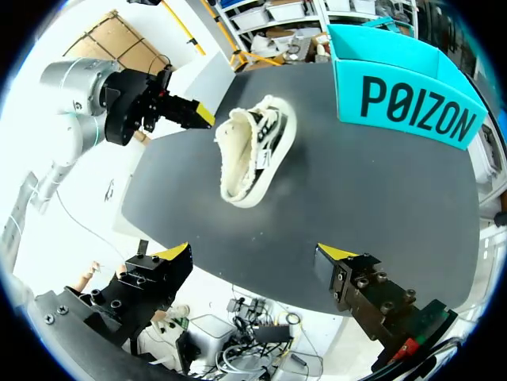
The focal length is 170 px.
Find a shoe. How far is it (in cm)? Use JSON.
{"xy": [256, 139], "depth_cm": 26.5}
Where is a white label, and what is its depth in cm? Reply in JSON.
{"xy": [264, 154], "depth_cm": 29.3}
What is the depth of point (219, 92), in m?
0.507
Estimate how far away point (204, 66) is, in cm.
41.6
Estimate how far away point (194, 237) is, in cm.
34.9
